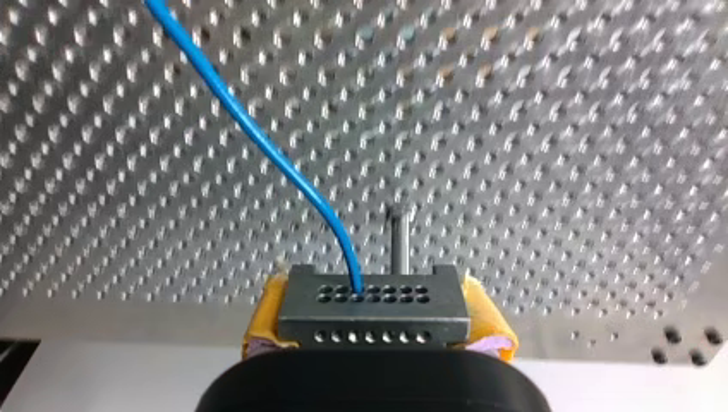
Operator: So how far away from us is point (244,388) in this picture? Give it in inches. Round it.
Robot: ~3 inches.
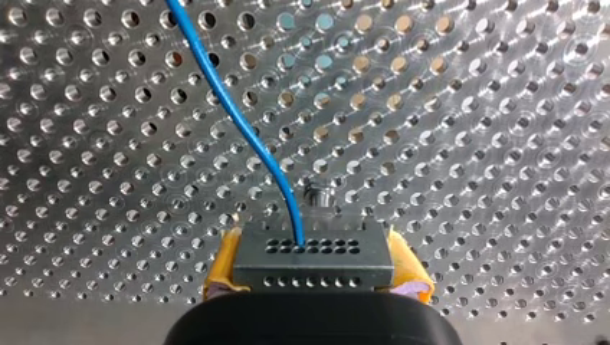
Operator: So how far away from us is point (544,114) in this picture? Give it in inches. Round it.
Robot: ~9 inches.
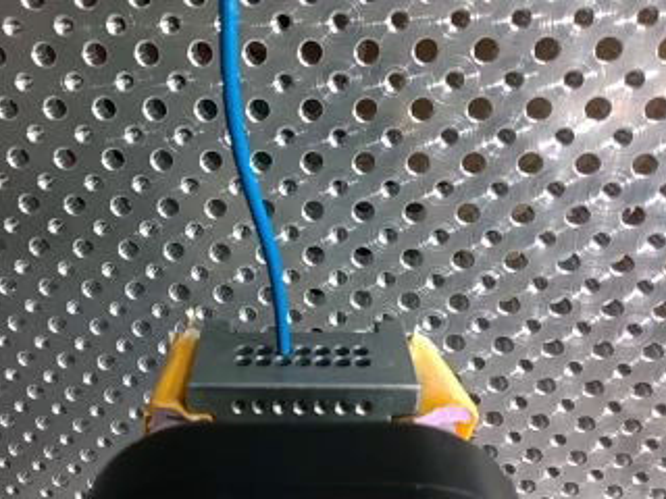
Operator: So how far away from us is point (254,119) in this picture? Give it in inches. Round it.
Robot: ~9 inches.
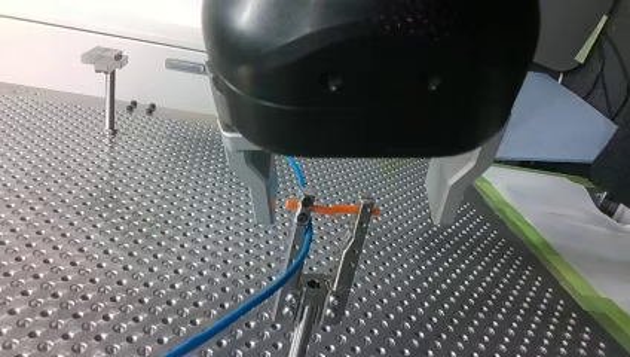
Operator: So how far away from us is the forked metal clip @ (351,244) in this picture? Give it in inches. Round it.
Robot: ~7 inches.
